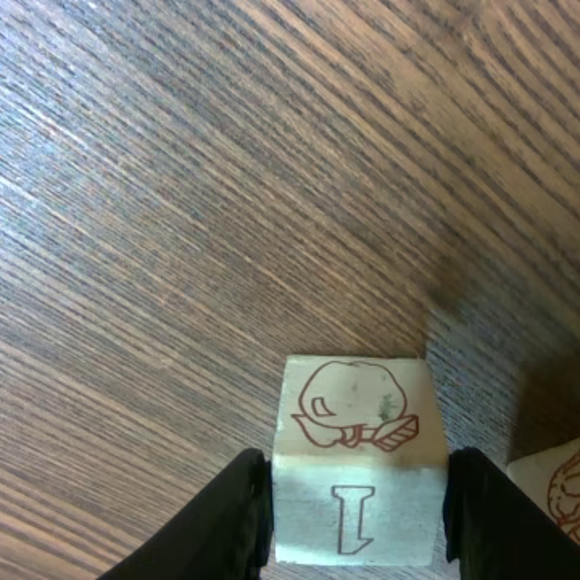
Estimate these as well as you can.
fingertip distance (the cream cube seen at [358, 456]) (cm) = 1.0
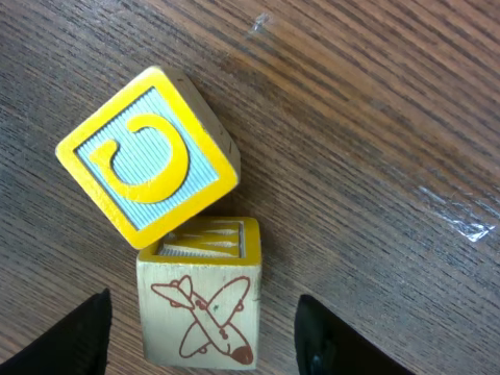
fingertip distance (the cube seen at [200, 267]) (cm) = 2.4
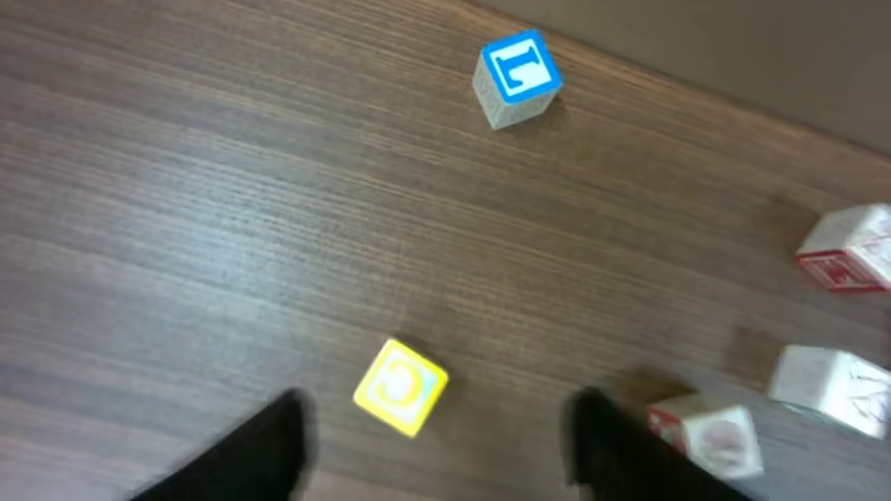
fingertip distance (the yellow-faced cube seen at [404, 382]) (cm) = 9.5
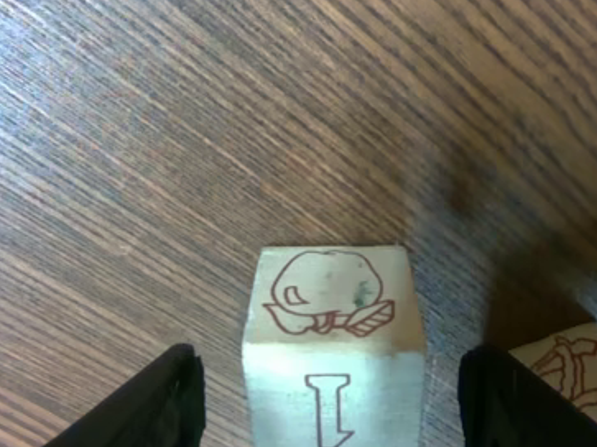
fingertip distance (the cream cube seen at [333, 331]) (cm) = 1.1
